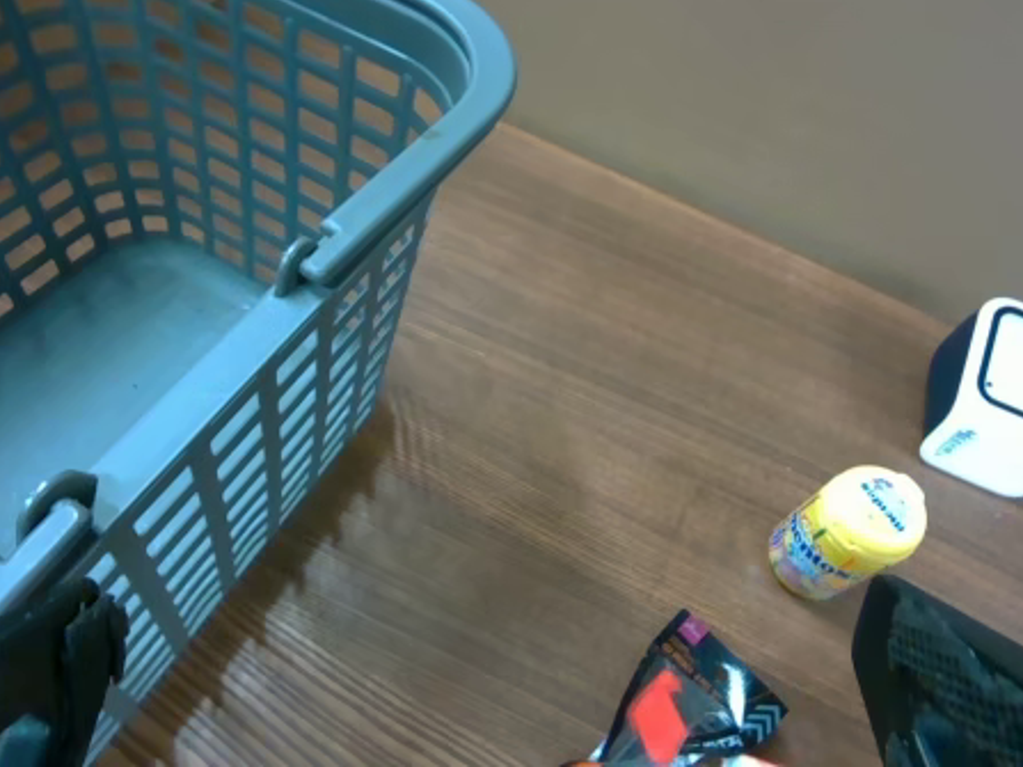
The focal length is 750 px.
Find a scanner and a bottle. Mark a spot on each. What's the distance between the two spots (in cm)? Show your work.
Scanner: at (1010, 392), depth ≈ 53.8 cm
Bottle: at (850, 530), depth ≈ 43.0 cm
Offset across the image ≈ 18.7 cm
Depth offset = 53.8 − 43.0 = 10.8 cm
Straight-line distance = √(offset across the image² + depth offset²) = √(18.7² + 10.8²) = 21.6 cm
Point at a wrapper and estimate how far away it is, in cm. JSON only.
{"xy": [680, 706], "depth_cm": 41.5}
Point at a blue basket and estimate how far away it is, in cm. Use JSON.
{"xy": [442, 81], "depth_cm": 33.7}
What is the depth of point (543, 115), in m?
0.738
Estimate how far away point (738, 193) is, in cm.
70.0
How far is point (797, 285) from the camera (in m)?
0.671
